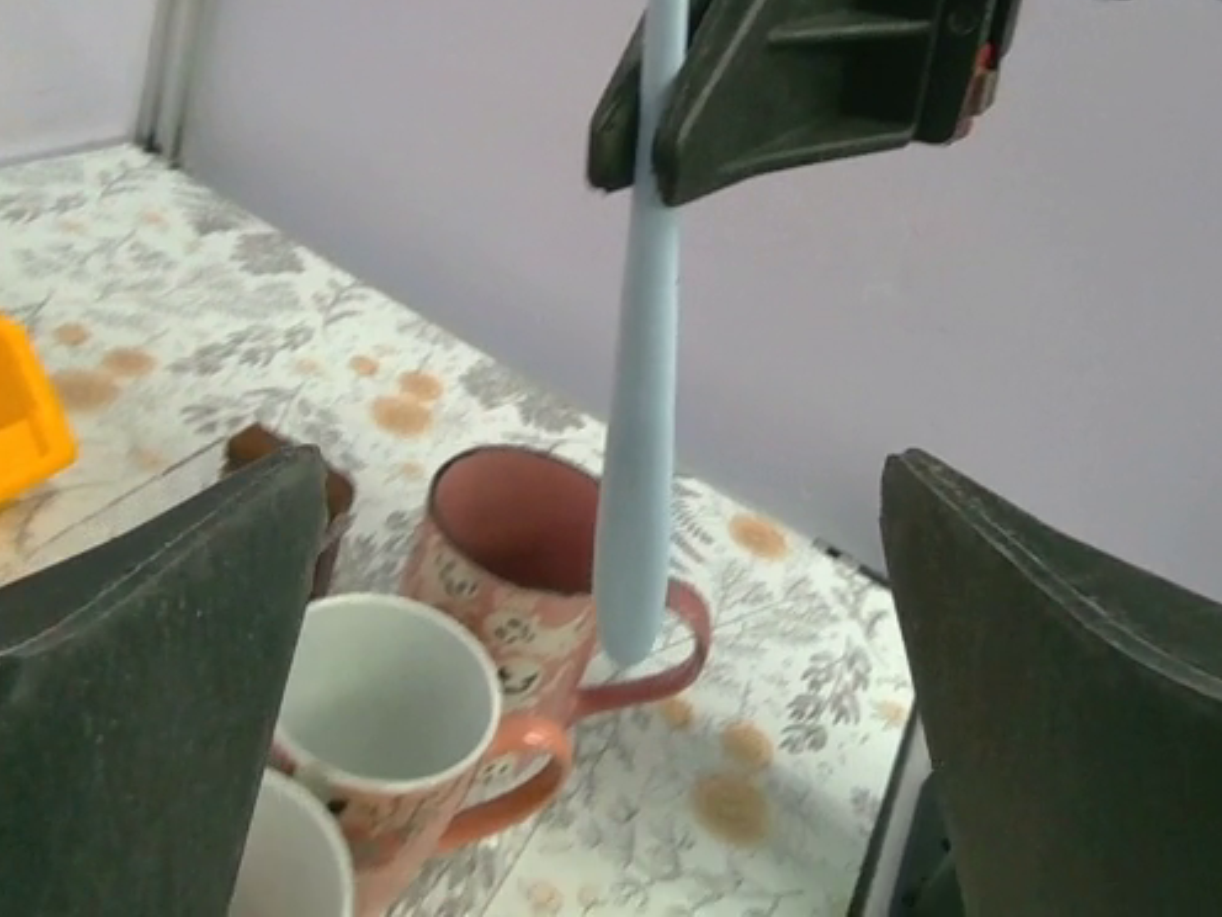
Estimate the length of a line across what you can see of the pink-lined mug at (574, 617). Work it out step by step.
Physical size ≈ 13.7 cm
Edges: (439, 469), (652, 702)
Size in the image = √((652 − 439)² + (702 − 469)²) = 316 px
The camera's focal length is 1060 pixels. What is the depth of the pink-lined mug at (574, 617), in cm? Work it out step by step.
Distance from the camera = focal length × physical size ÷ size in the image = 1060 × 13.7 ÷ 316 = 46.0 cm
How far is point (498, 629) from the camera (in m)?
0.399
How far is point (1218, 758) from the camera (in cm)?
6.8
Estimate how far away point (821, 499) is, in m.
0.777
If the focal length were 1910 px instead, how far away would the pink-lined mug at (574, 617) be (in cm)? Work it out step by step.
Distance from the camera = focal length × physical size ÷ size in the image = 1910 × 13.7 ÷ 316 = 82.8 cm
